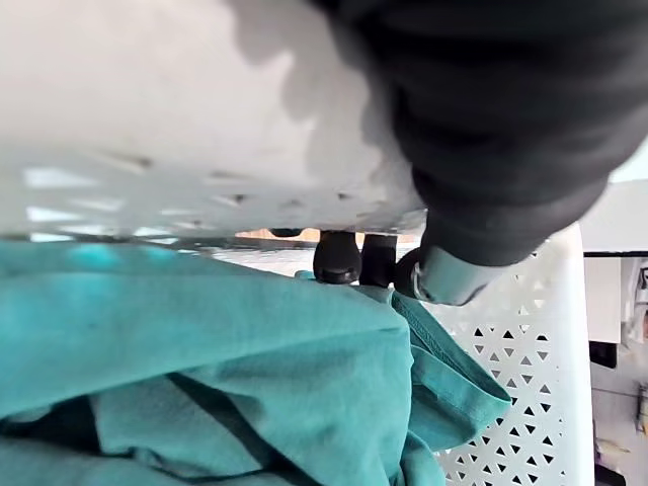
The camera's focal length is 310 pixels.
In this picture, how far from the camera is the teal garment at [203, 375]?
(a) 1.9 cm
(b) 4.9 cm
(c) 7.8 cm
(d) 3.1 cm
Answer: (c)
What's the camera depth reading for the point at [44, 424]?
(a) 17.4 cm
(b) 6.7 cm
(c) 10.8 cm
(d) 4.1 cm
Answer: (b)
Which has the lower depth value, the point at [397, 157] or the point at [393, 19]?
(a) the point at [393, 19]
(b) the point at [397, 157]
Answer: (a)
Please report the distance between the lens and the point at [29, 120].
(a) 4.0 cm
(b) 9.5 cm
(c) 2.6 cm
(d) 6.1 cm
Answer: (a)
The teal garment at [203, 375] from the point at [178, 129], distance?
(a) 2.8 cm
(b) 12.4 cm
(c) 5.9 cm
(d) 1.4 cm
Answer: (c)
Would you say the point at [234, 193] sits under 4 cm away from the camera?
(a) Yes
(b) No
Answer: (b)
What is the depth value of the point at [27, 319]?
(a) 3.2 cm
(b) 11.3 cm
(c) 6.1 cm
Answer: (c)
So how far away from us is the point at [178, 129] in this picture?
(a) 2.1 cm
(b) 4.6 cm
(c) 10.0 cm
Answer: (b)
